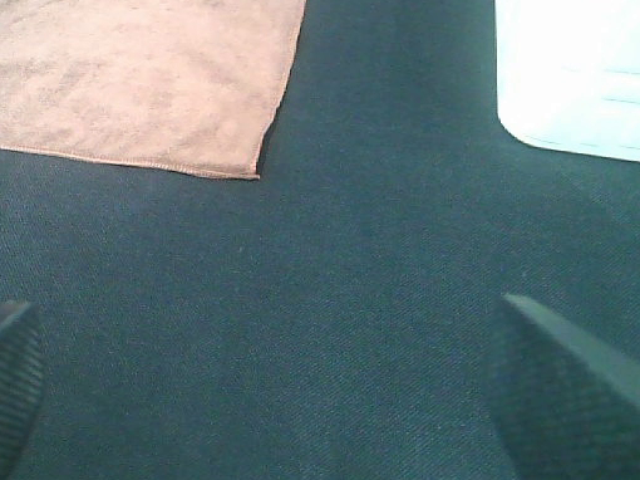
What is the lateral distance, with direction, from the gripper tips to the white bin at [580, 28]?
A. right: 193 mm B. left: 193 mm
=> A
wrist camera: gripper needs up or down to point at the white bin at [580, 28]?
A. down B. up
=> B
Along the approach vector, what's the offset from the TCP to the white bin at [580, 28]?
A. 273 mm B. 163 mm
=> A
